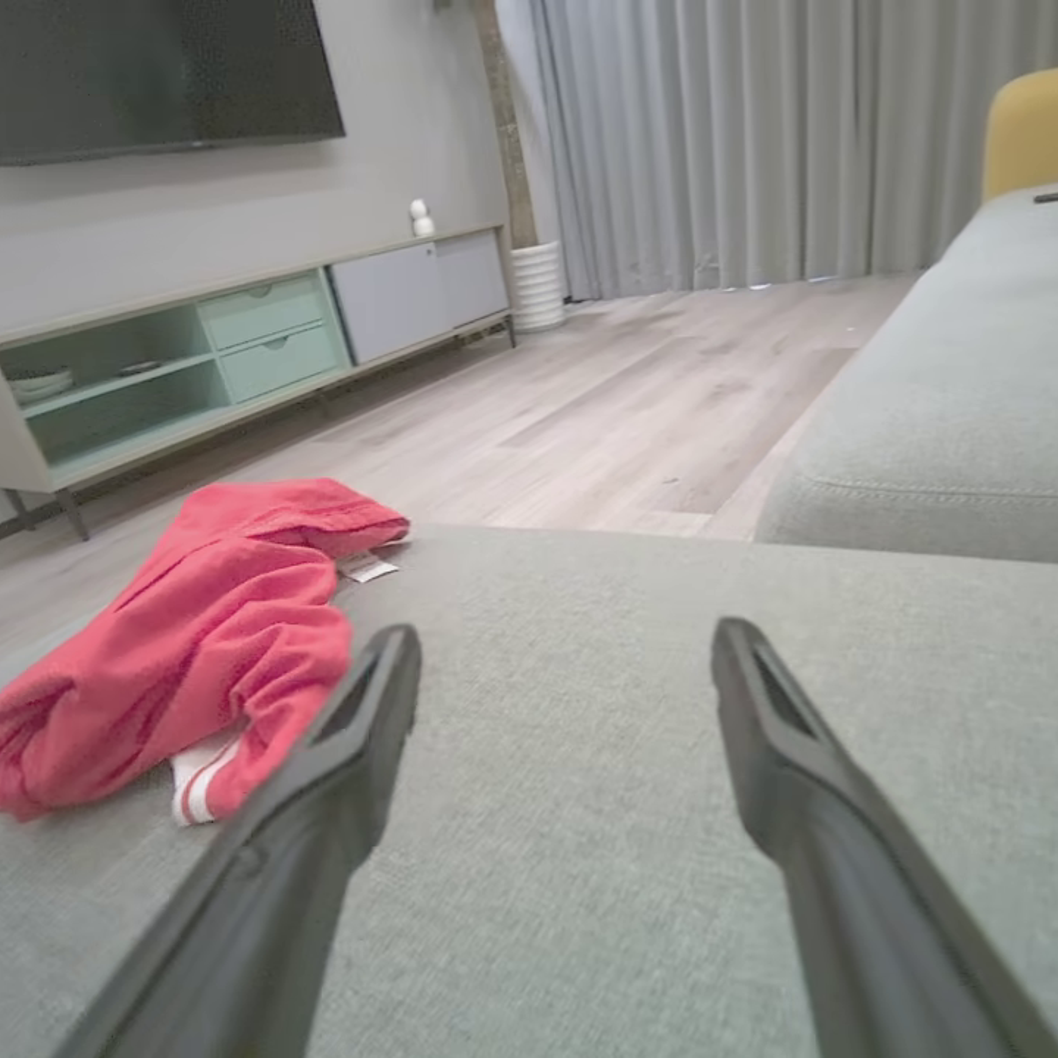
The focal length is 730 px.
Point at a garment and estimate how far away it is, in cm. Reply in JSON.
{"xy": [207, 659], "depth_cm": 27.7}
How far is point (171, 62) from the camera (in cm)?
198.9
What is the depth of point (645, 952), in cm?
18.3
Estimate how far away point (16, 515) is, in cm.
191.8
